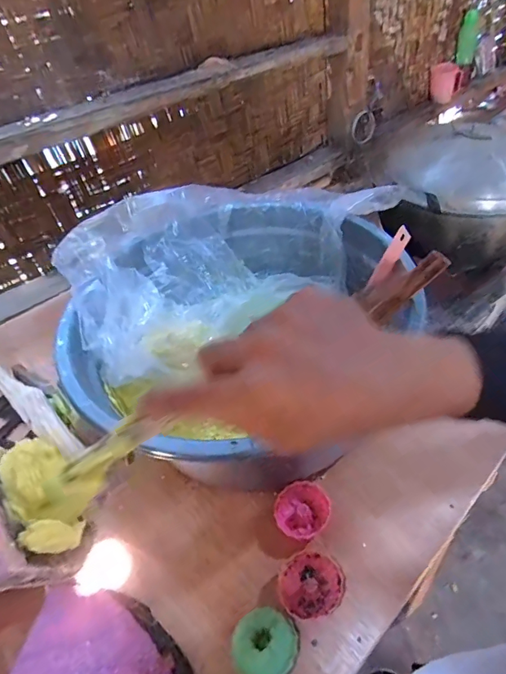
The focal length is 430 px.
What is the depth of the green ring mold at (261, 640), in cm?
39.0
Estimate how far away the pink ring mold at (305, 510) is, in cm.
48.6
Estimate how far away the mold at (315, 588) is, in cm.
42.9
